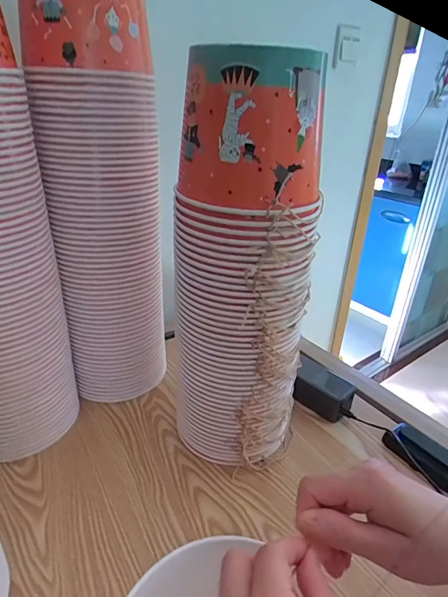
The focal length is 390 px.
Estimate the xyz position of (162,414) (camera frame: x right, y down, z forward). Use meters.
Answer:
(-0.095, 0.178, 0.603)

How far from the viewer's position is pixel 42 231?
0.470 m

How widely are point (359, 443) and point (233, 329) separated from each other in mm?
285

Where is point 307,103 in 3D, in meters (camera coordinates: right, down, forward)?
(0.073, -0.171, 0.343)

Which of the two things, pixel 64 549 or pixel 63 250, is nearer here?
pixel 64 549

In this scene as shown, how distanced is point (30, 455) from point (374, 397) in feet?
1.744

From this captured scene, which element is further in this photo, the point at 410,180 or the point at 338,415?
the point at 410,180

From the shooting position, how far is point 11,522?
44.3 centimetres

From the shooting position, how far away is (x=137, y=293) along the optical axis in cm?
56.1

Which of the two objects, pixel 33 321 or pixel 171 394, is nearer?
pixel 33 321

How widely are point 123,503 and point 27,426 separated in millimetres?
168

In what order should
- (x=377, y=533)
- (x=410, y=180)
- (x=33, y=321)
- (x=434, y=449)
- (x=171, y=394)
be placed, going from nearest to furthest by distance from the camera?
(x=377, y=533) < (x=33, y=321) < (x=434, y=449) < (x=171, y=394) < (x=410, y=180)

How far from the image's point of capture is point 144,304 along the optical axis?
0.578 meters

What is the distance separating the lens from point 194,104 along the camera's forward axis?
1.182ft

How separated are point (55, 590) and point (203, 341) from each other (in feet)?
0.961

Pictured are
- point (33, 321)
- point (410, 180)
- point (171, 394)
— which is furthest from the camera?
point (410, 180)

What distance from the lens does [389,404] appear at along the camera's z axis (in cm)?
65.0

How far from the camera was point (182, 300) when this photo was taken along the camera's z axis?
48.0 centimetres

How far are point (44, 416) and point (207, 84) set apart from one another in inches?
17.98

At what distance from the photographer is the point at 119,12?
0.429m

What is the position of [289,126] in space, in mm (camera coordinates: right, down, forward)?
(58, -153, 347)

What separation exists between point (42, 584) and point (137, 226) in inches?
16.12

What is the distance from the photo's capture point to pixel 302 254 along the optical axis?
405 millimetres
